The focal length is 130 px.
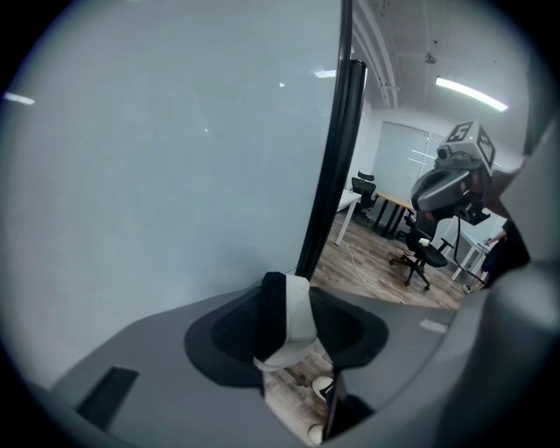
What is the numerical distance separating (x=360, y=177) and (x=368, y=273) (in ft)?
6.466

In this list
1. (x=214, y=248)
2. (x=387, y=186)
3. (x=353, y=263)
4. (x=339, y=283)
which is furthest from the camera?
(x=387, y=186)

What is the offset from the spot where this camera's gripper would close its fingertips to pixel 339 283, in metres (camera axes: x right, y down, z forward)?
(0.594, 0.567, 1.125)

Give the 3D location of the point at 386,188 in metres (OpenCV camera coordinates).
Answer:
(2.452, -0.810, 2.546)

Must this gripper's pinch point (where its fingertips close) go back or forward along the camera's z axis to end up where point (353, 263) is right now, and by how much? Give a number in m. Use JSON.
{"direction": "forward", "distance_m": 1.404}

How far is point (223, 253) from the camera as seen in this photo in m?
0.071

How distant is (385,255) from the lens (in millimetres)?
1708

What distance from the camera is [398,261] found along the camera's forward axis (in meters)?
1.544

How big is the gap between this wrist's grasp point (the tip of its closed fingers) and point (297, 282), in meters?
0.007

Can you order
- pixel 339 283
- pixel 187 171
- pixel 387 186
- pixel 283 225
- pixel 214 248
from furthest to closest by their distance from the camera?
pixel 387 186 > pixel 339 283 > pixel 283 225 > pixel 214 248 > pixel 187 171

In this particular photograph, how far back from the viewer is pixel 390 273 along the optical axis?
1.383 m

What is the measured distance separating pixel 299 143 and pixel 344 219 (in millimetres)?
2818

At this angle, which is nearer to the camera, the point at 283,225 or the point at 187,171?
the point at 187,171

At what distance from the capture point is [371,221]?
2.758 metres

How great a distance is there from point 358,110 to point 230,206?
14.5 cm

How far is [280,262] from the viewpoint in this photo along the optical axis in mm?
125

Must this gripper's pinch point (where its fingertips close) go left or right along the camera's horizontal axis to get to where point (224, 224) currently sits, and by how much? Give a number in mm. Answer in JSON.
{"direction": "left", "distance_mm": 36}

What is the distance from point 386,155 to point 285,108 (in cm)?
370.0

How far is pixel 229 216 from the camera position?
0.064 m

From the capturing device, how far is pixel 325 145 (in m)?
0.097

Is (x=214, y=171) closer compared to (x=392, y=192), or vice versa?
(x=214, y=171)

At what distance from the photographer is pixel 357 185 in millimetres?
2463

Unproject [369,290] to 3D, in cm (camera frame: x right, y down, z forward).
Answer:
(93.7, 71.6, 115.2)

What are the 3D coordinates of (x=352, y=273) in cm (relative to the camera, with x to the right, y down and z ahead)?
(82.6, 58.3, 136.9)

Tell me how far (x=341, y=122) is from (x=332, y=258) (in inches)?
66.21

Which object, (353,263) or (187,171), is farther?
(353,263)

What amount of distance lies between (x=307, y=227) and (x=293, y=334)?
0.326 ft
